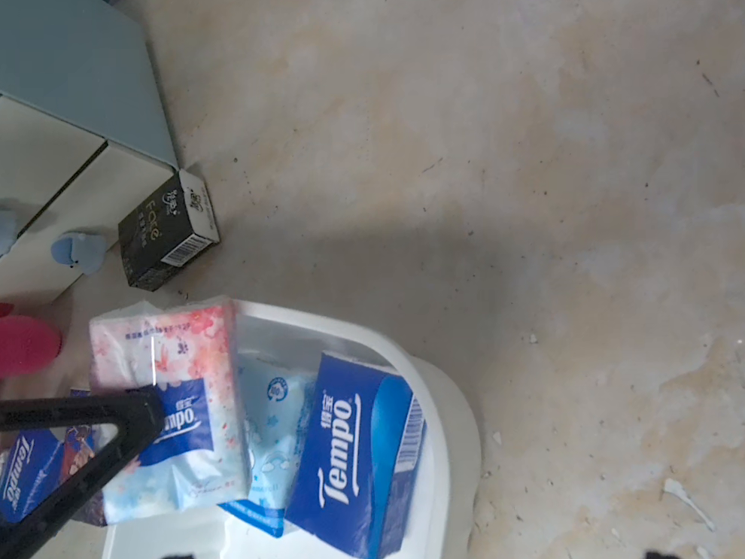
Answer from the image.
Making a two-panel strip of the black flat packet @ (168, 238) and the dark blue plastic-wrapped tissue packet @ (355, 459) arranged as they are in the photo, which panel goes on the left, the black flat packet @ (168, 238) or the dark blue plastic-wrapped tissue packet @ (355, 459)?
The black flat packet
Would shoving the pink-and-white blossom-printed packet @ (174, 357) rightward bring it closer to the middle of the picture?
Yes
To push the black flat packet @ (168, 238) away from the dark blue plastic-wrapped tissue packet @ (355, 459), should I put my hand on the left or right side of the black flat packet @ (168, 238), as seen from the camera?
Right
If a robot cleared objects in order of distance from the camera, farthest first, would the black flat packet @ (168, 238) be cleared before the dark blue plastic-wrapped tissue packet @ (355, 459)?
Yes
